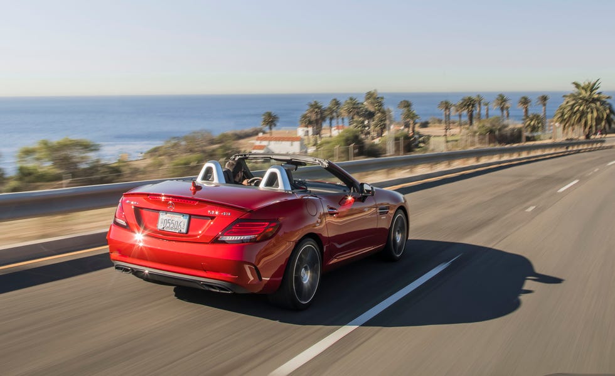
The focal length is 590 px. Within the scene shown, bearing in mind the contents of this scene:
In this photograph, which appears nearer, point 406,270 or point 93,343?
point 93,343

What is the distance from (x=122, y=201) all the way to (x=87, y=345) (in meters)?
1.45

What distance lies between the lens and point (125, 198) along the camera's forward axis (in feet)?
17.6

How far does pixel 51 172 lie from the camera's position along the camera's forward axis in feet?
52.0

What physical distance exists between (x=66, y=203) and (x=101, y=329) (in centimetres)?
401

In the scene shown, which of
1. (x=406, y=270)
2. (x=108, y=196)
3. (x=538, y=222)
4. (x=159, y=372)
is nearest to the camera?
(x=159, y=372)

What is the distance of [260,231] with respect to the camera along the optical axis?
15.9 feet

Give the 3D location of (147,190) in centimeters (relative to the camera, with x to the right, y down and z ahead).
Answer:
(-146, 2, 533)

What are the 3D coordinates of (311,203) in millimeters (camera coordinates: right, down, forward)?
(38, 147, 5492)

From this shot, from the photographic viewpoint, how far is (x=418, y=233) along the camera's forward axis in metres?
9.70

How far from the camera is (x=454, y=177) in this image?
2016 cm

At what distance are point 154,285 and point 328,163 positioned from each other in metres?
2.20

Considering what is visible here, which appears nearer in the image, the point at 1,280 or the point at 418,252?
the point at 1,280

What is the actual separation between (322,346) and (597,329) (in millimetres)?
2519

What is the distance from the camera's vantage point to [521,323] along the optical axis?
5207mm

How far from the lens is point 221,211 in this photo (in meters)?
4.83

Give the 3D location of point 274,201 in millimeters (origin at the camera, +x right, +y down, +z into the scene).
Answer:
(-287, 120, 5109)

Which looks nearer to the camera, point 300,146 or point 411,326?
point 411,326

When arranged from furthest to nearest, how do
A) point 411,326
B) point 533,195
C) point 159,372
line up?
point 533,195
point 411,326
point 159,372

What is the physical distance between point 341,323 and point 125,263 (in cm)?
197

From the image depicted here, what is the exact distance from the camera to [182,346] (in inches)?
174

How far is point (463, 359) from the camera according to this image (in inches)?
172

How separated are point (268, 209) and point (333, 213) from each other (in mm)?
1072
